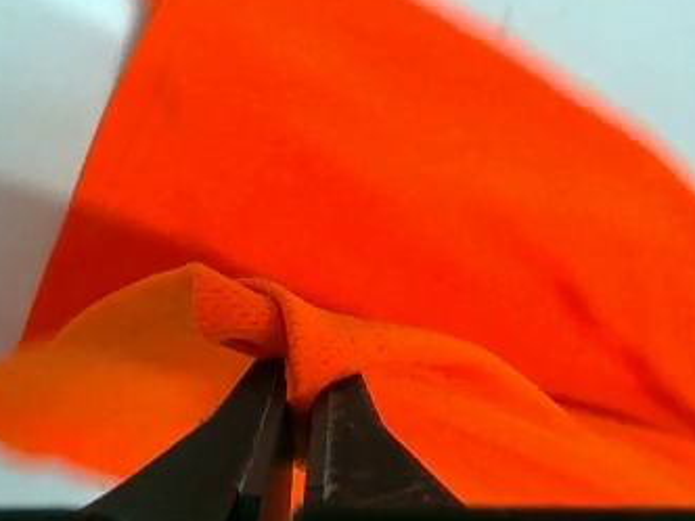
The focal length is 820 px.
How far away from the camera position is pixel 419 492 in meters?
0.083

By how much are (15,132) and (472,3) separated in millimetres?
197

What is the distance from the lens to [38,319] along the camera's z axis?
1.087 feet

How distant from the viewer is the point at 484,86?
0.373m

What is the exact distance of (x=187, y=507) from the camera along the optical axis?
7.9 cm

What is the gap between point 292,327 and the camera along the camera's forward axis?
0.143 metres

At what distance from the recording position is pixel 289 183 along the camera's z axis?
1.142 feet

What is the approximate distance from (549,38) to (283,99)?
13.2 centimetres

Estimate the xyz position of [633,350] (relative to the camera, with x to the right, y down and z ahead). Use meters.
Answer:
(0.152, 0.048, 0.439)

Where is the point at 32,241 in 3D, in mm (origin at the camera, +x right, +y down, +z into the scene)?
(-125, -7, 323)

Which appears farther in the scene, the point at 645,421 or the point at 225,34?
the point at 645,421

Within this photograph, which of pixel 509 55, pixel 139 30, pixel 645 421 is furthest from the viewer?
pixel 645 421

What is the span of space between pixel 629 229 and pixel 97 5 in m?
0.278

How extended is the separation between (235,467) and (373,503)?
0.062ft

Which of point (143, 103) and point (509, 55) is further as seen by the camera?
point (509, 55)

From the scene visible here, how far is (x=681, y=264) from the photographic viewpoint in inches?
17.71

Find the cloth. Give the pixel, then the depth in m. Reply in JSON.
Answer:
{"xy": [417, 170], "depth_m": 0.368}

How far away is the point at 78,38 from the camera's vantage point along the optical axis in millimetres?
304
